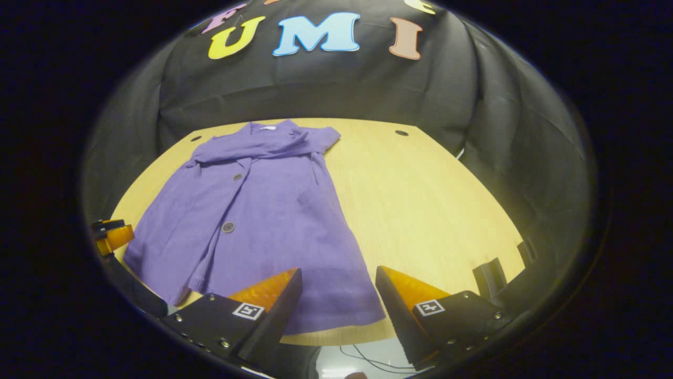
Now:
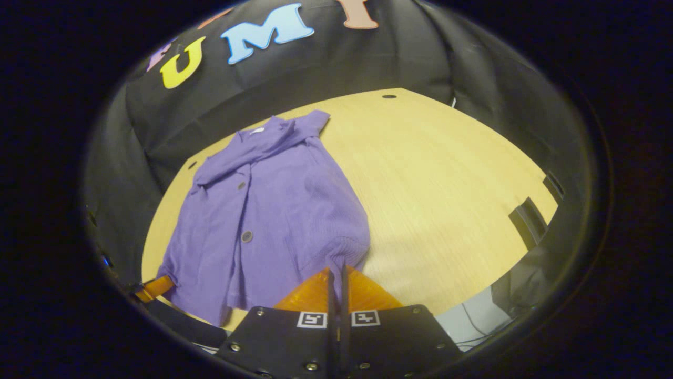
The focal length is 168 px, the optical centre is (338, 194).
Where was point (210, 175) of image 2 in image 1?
[210, 155]
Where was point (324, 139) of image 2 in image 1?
[328, 157]
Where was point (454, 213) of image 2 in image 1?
[423, 257]
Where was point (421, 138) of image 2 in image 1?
[417, 181]
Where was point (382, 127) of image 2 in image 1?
[385, 162]
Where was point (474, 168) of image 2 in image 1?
[456, 220]
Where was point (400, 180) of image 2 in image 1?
[384, 216]
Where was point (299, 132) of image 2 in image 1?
[307, 144]
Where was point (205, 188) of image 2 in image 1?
[201, 166]
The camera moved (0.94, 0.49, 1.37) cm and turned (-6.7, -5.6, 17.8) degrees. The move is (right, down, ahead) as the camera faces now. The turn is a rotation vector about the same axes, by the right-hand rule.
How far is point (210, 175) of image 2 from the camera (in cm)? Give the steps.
Same point in image 1: (210, 155)
Lens distortion: too large to triangulate
Depth ~ 31.4 cm
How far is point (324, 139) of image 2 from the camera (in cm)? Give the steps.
Same point in image 1: (328, 157)
Lens distortion: too large to triangulate
Depth ~ 34.8 cm
